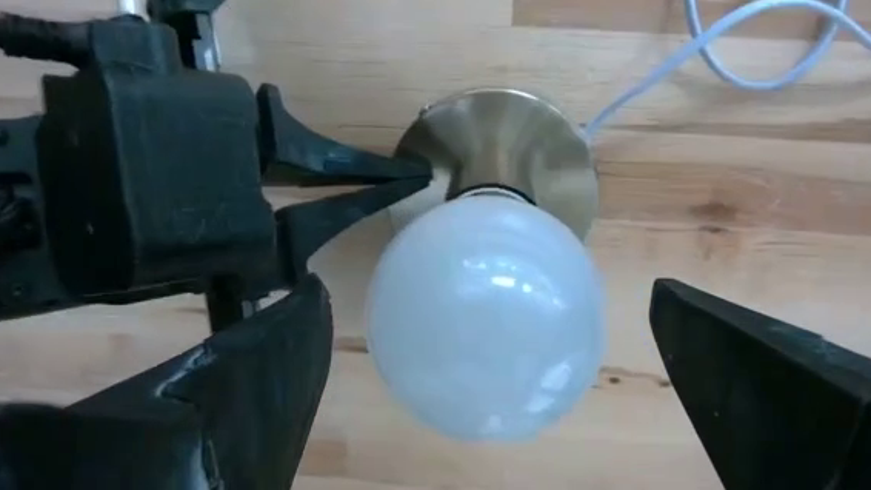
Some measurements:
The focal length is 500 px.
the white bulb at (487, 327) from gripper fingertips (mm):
6
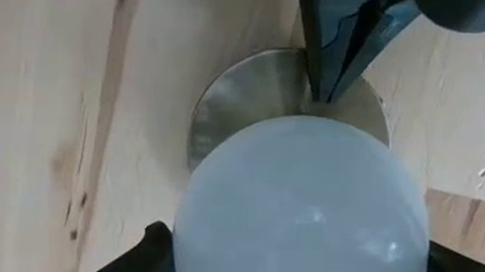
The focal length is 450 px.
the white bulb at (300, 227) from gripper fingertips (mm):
23
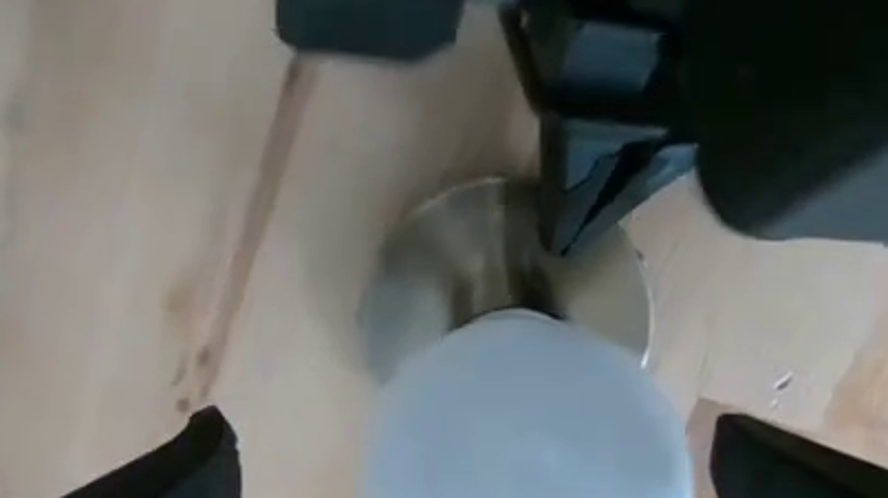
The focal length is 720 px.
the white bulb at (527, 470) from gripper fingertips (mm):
11
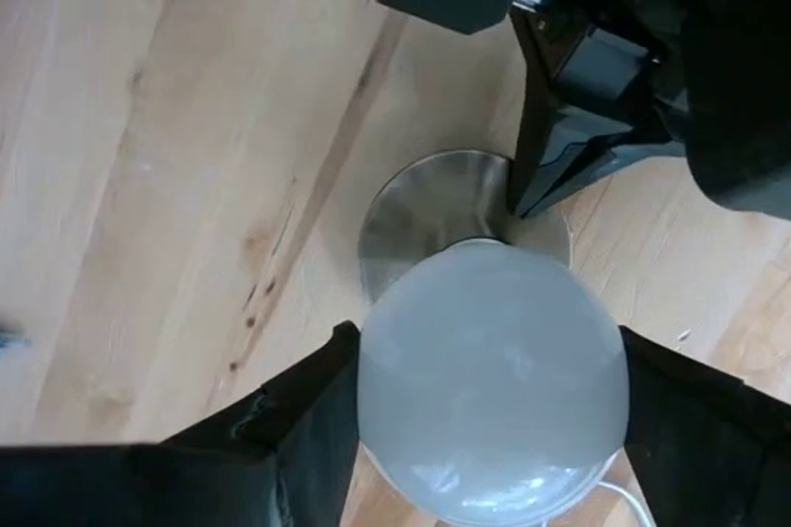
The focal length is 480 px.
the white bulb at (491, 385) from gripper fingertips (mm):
21
